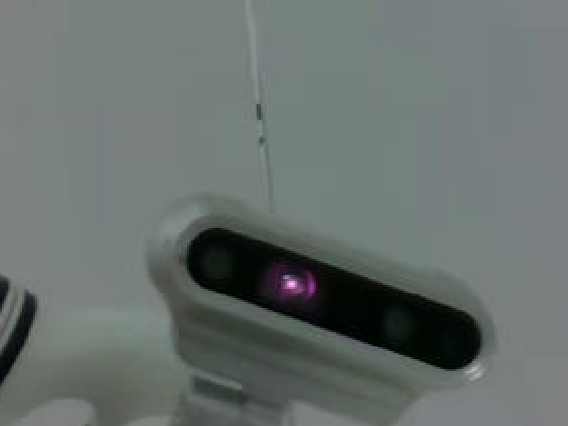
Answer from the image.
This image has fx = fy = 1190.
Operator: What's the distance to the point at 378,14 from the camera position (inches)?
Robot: 28.3 in
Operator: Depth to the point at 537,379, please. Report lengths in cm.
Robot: 76.3 cm
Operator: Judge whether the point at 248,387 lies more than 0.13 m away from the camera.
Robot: yes
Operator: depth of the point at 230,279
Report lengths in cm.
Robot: 28.2 cm
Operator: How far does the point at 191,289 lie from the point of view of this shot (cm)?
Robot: 28.0 cm
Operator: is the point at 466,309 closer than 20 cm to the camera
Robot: no
